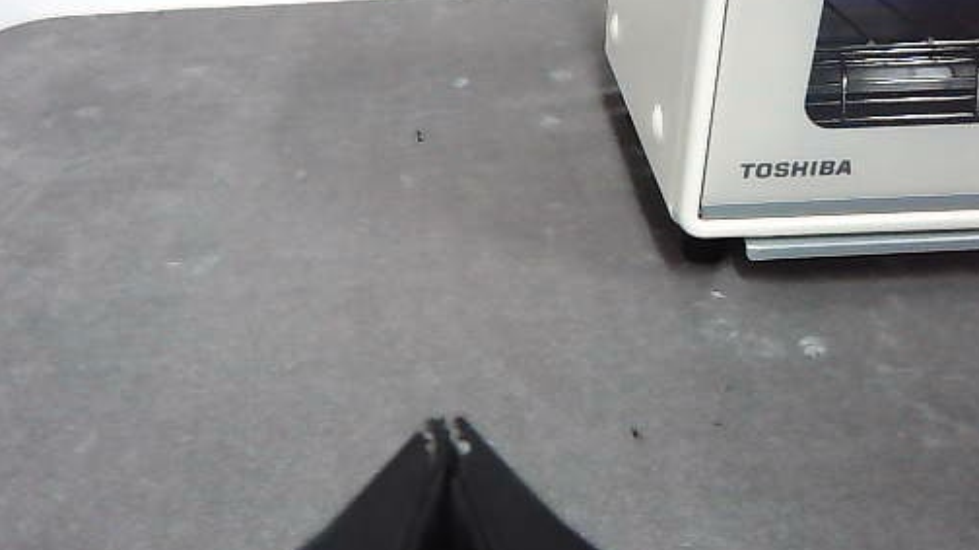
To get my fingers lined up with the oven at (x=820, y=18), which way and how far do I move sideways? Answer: Right: 12.8 cm
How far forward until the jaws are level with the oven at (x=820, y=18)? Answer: 21.0 cm
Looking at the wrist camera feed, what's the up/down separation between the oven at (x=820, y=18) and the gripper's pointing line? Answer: Up: 4.5 cm
